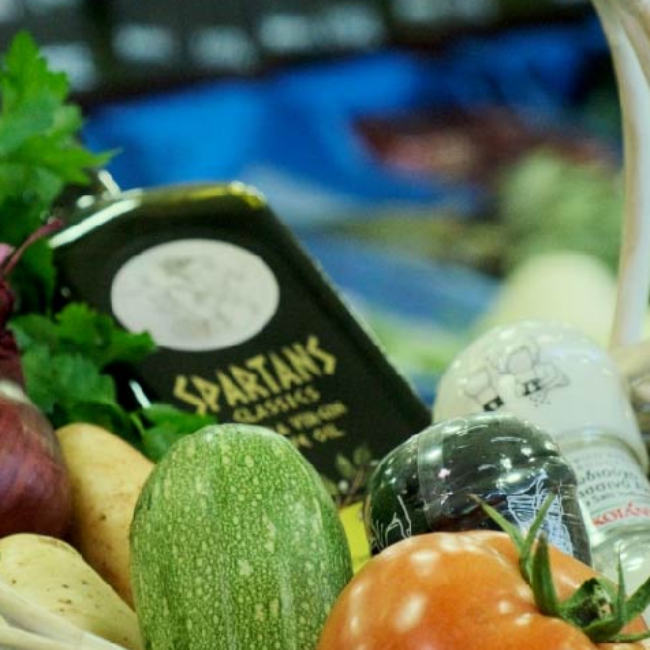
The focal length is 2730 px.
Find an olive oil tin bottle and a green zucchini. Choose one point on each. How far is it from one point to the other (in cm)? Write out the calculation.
Olive oil tin bottle: at (238, 320), depth ≈ 81.7 cm
Green zucchini: at (236, 563), depth ≈ 65.0 cm
Gap across the image ≈ 5.9 cm
Depth gap = 81.7 − 65.0 = 16.7 cm
Total distance = √(gap across the image² + depth gap²) = √(5.9² + 16.7²) = 17.7 cm
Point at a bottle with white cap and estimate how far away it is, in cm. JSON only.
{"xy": [619, 492], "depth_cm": 71.8}
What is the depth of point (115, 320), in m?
0.805
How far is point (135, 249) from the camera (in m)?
0.818
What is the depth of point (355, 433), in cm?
79.6
